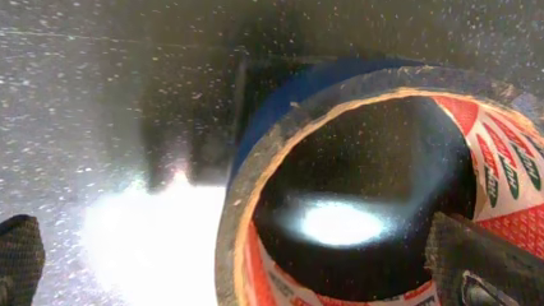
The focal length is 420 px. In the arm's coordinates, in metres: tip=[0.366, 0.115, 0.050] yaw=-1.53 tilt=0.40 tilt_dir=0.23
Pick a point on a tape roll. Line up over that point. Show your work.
Tape roll: at (275, 153)
Where the gripper would land: (236, 221)
Offset right in the picture ~ 0.009 m
Offset up in the picture ~ 0.019 m
Picture right, in the arm's axes = (cos(yaw), sin(yaw)) = (cos(-1.53), sin(-1.53)) = (0.041, -0.999)
Picture up, in the arm's axes = (-sin(yaw), cos(yaw)) = (0.999, 0.041)
Move = offset right * picture right + offset up * picture up = 0.009 * (0.041, -0.999) + 0.019 * (0.999, 0.041) = (0.019, -0.008) m
Goal = tip + move = (0.366, 0.115) + (0.019, -0.008) = (0.385, 0.107) m
Length of the move = sqrt(0.019**2 + (-0.008)**2) = 0.021 m
Lined up to begin with (within 0.02 m)? 0.021 >= 0.02, so no
